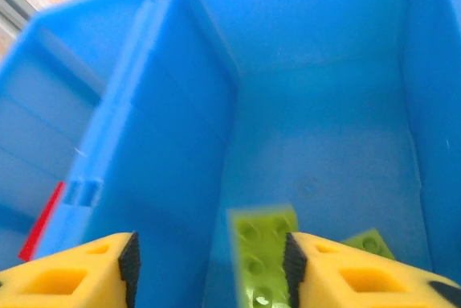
tool tip to the lime green lego near (369, 240) along axis: 5.7 cm
the lime green lego near (369, 240) sideways correction: Right 8.5 cm
